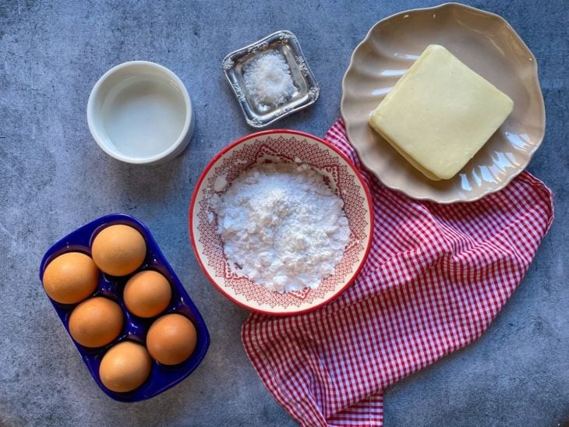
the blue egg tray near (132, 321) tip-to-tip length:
15.2cm.
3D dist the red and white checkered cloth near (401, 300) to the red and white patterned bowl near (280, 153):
17.1cm.
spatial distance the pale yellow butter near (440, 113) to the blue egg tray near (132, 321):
31.4cm.
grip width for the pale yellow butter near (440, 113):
9.7cm.
